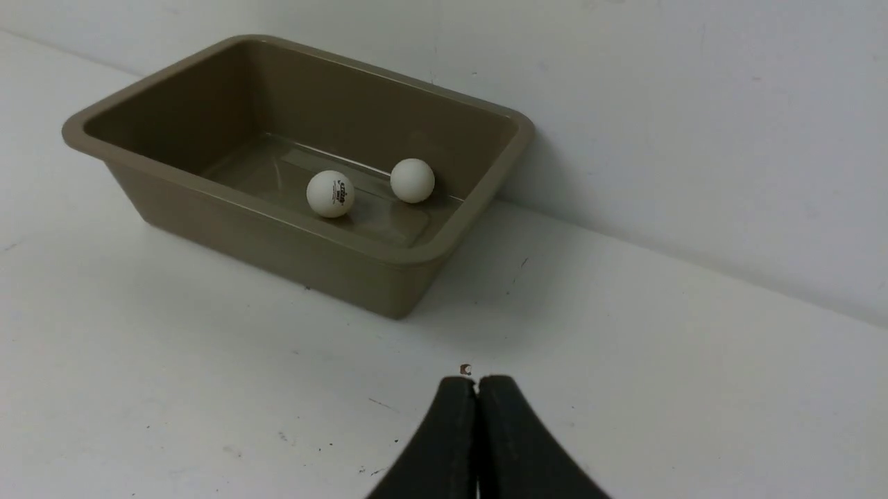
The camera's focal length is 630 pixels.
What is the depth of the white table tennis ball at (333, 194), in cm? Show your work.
Actual span ≈ 4.0 cm
Opposite edges: (306, 194), (354, 194)
Apparent span = 354 - 306 = 48 px
Depth = focal length * actual span / apparent span = 630 * 4.0 / 48 = 52.5 cm
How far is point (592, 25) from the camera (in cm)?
47.9
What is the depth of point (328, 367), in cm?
43.2
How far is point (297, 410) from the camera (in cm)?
40.5
